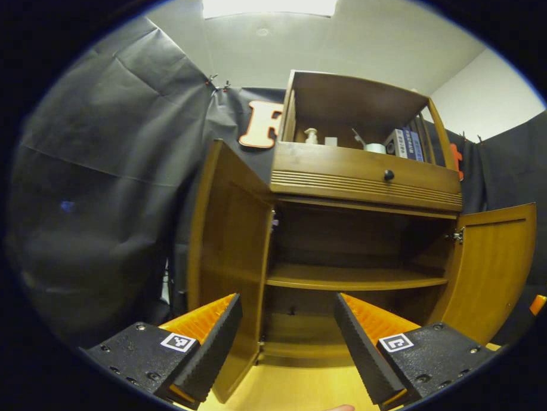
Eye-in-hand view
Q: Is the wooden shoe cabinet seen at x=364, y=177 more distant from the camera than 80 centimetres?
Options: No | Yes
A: No
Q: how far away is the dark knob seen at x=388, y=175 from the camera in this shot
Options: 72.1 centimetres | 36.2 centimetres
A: 36.2 centimetres
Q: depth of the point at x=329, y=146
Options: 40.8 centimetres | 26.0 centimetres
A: 40.8 centimetres
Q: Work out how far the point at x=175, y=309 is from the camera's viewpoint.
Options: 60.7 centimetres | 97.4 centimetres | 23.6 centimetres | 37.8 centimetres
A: 60.7 centimetres
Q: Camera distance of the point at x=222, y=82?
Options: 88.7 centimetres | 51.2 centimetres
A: 88.7 centimetres
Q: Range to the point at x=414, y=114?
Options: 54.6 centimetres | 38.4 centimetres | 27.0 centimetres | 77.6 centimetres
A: 54.6 centimetres
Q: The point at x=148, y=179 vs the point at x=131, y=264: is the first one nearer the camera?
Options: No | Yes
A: No
